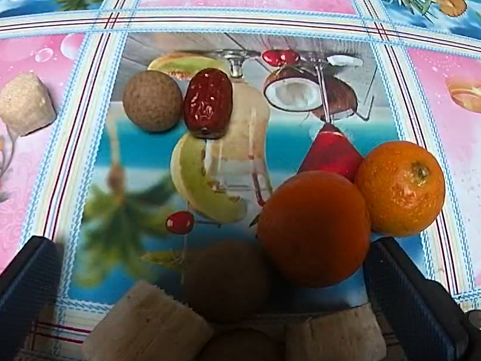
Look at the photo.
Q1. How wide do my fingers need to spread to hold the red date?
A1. Around 1.8 cm, I'd say.

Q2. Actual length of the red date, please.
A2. Roughly 2.7 cm.

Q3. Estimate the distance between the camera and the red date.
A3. About 12.8 cm.

